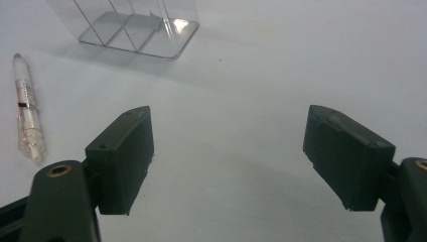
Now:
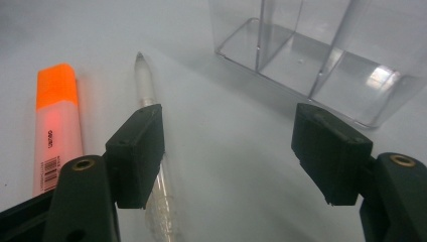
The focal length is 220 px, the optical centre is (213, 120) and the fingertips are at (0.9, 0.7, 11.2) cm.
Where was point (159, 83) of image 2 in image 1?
[34, 70]
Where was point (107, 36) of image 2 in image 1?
out of view
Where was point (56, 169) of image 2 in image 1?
out of view
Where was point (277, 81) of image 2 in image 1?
[118, 47]
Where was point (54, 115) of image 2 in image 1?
out of view
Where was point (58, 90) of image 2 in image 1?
out of view
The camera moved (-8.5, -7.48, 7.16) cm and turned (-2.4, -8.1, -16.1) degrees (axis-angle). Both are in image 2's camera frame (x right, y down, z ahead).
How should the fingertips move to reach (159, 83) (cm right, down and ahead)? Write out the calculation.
In image 1: (34, 70)
Lens distortion: small
Corrected for the turn = (34, 70) rotated by (2.4, 8.1, 16.1) degrees = (98, 25)
Parallax in x = 98 − 159 = -61 px
Pixels from centre = 98 − 213 = -115 px
Depth = (focal length × move right − pixels from centre × move ahead) ÷ parallax = (220 × (-8.5) − (-115) × 7.16) ÷ (-61) = (-1870 − (-823.4)) ÷ (-61) = -1046.6 ÷ (-61) = 17.2 cm
Right of the camera = (x − centre x) × depth ÷ focal length = (159 − 213) × 17.2 ÷ 220 = -4.2 cm
Down from the camera = (y − centre y) × depth ÷ focal length = (83 − 120) × 17.2 ÷ 220 = -2.9 cm
From the fingertips = (right, down, depth) − fingertips = (-4.2, -2.9, 17.2) − (0.9, 0.7, 11.2) = (-5.1, -3.6, 6.0) cm
Between the fingers? no
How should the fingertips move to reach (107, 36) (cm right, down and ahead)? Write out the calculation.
In image 1: out of view, so can't triangulate
Estimated depth ≈ 20.4 cm
Right of the camera = (x − centre x) × depth ÷ focal length = (107 − 213) × 20.4 ÷ 220 = -9.8 cm
Down from the camera = (y − centre y) × depth ÷ focal length = (36 − 120) × 20.4 ÷ 220 = -7.8 cm
From the fingertips = (right, down, depth) − fingertips = (-9.8, -7.8, 20.4) − (0.9, 0.7, 11.2) = (-10.7, -8.5, 9.2) cm
Between the fingers? no
